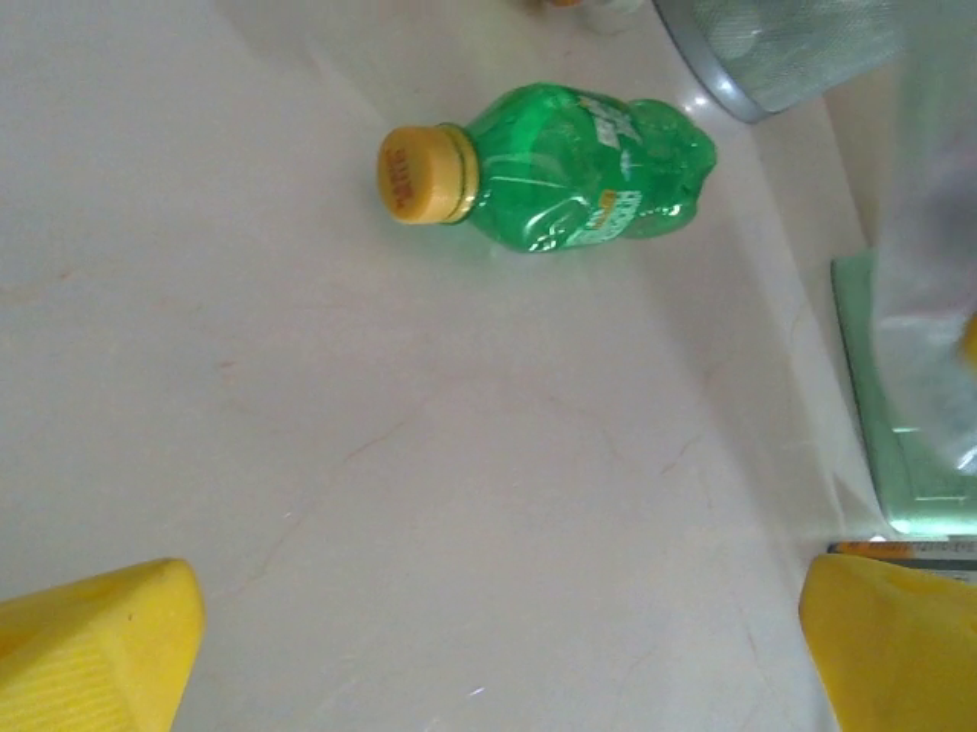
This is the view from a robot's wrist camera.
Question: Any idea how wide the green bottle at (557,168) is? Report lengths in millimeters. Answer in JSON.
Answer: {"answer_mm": 56}

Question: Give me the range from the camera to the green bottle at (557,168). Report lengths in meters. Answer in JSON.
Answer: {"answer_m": 0.203}

